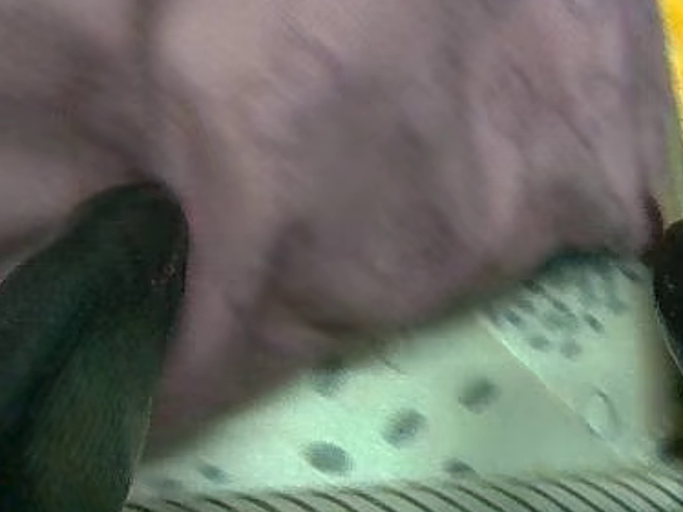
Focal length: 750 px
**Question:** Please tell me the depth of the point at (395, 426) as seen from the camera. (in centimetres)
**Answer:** 14.7 centimetres.

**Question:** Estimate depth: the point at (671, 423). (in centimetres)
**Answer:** 16.4 centimetres.

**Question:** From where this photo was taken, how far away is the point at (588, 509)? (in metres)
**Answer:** 0.158 metres.

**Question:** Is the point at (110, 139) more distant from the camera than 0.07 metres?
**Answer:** Yes.

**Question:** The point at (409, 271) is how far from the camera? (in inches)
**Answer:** 4.6 inches.

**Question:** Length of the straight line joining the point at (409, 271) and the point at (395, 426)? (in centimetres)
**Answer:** 4.2 centimetres.

